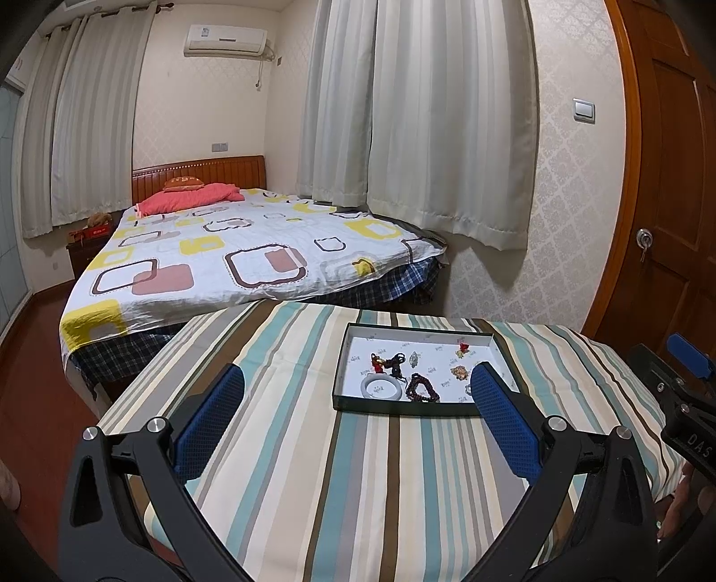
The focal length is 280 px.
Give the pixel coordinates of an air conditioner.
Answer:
(225, 40)

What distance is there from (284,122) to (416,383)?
2.524 m

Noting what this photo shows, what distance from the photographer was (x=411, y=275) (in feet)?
3.606

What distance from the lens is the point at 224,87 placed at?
1942mm

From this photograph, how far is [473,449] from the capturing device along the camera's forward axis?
1.107 ft

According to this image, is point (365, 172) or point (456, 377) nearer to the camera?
point (456, 377)

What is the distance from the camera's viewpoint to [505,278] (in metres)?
1.046

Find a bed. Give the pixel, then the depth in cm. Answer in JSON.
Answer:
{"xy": [251, 250], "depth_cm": 90.9}

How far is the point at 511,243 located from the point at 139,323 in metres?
1.225

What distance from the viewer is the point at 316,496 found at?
10.58 inches

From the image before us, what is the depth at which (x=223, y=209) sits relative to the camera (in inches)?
64.97

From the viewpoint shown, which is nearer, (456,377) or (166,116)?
(456,377)

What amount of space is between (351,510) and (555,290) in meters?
1.030

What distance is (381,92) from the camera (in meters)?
1.111

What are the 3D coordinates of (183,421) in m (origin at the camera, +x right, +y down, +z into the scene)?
(-0.057, 0.043, 0.069)

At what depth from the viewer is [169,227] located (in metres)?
1.225

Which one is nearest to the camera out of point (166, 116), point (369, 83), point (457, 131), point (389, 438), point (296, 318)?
point (389, 438)

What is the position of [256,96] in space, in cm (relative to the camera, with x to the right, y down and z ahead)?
(-105.2, -198.9, 220.6)

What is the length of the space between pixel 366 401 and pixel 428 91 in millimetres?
1173
